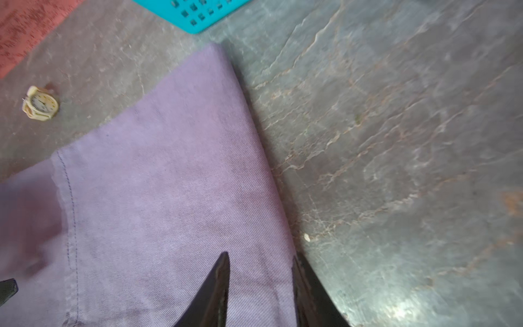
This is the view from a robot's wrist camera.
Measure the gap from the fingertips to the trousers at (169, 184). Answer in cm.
The separation between the fingertips and the trousers at (169, 184) measures 12.0 cm.

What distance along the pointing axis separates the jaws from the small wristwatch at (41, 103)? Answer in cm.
To be level with the small wristwatch at (41, 103), the gripper must still advance 22.8 cm.

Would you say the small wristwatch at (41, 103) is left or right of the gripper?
Aligning the TCP with the small wristwatch at (41, 103) requires a shift to the left.

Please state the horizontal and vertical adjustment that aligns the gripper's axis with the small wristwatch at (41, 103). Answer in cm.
The in-plane displacement from the gripper axis to the small wristwatch at (41, 103) amounts to 32.8 cm to the left and 3.2 cm up.

